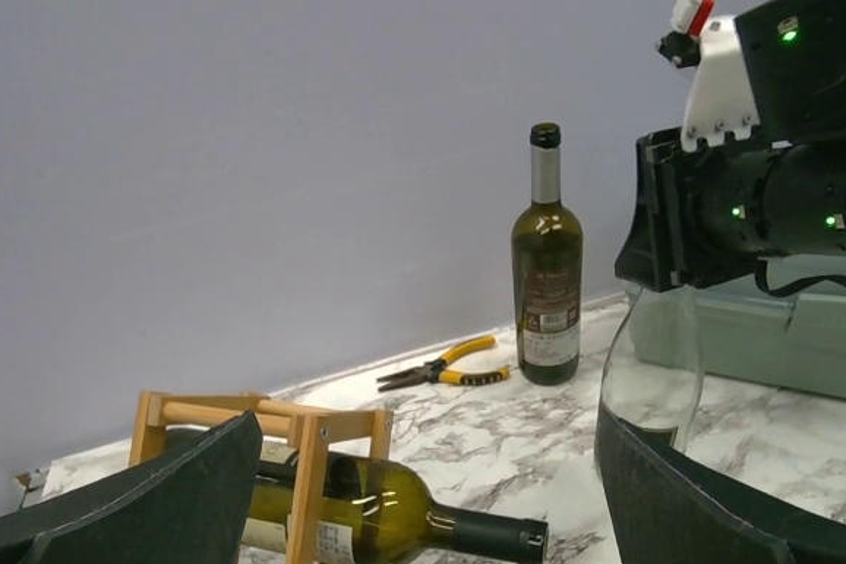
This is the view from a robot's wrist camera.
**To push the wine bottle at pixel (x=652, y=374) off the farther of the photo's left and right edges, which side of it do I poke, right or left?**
right

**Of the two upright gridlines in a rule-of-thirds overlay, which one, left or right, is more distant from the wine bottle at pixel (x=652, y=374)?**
left

